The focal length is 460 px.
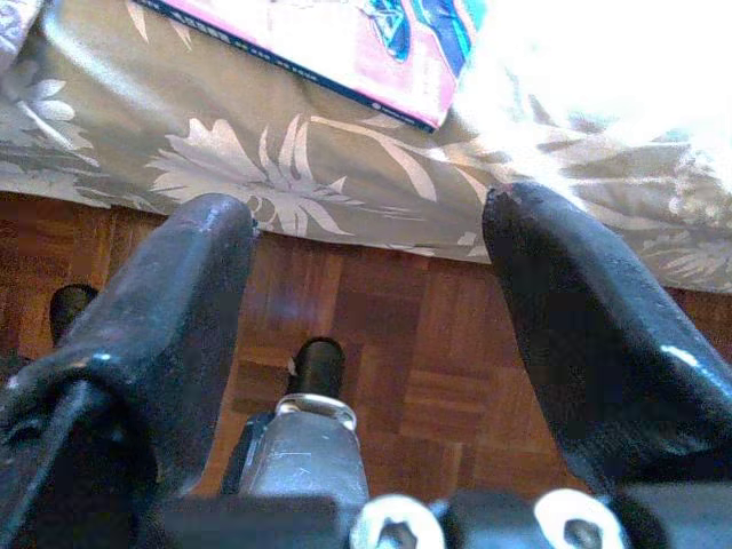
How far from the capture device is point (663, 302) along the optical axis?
0.061 m

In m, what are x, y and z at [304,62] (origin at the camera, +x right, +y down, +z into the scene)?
(-0.032, -0.121, 0.262)

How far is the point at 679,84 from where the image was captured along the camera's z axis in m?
0.285

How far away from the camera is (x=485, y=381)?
2.354ft

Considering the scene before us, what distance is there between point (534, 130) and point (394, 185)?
0.338ft

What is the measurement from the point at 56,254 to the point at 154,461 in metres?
0.709

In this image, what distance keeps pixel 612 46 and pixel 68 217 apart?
2.227 feet

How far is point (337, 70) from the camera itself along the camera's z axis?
266 mm

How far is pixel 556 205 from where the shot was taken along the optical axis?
0.078m

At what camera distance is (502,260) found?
93 millimetres

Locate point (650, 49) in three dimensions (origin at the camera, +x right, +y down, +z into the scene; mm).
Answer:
(181, -138, 281)

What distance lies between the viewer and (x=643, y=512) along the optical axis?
4.8 cm

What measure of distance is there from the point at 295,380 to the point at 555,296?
1.992 feet

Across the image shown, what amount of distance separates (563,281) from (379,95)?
0.233 metres

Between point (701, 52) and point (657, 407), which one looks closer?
point (657, 407)

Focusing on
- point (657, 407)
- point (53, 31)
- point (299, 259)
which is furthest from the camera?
point (299, 259)

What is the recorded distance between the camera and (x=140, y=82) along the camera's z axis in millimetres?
273

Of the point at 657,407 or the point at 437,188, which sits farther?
the point at 437,188

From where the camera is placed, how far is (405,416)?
0.705 metres

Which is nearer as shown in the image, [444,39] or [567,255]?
[567,255]

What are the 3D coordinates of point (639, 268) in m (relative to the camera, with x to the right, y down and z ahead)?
(0.041, 0.000, 0.065)

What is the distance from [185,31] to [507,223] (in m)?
0.244

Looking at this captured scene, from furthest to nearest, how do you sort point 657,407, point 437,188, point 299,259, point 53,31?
point 299,259 > point 437,188 > point 53,31 > point 657,407
